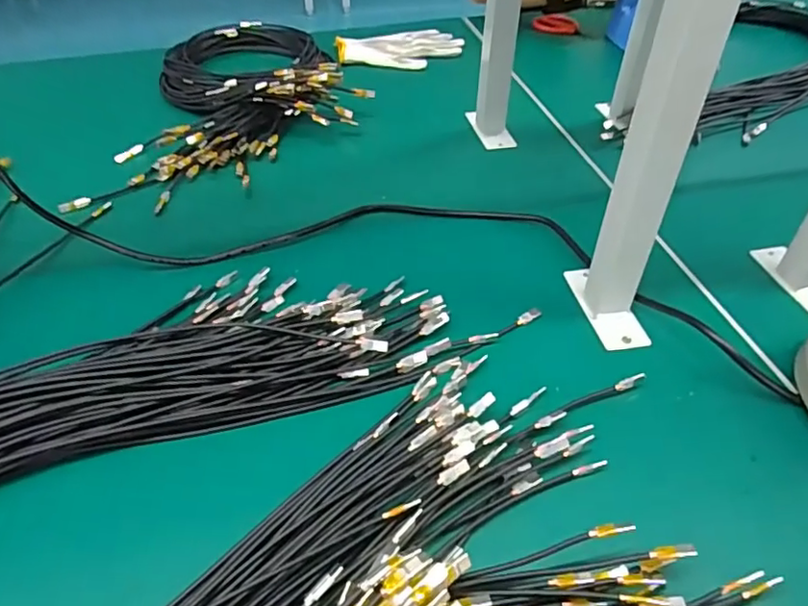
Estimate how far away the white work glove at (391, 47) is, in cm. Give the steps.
Endpoints: (337, 55), (464, 44)
Physical span ≈ 20.3 cm
Apparent span = √((464 − 337)² + (55 − 44)²) = 127 px
Focal length ≈ 590 px
Depth = focal length × physical span ÷ apparent span = 590 × 20.3 ÷ 127 = 94.3 cm
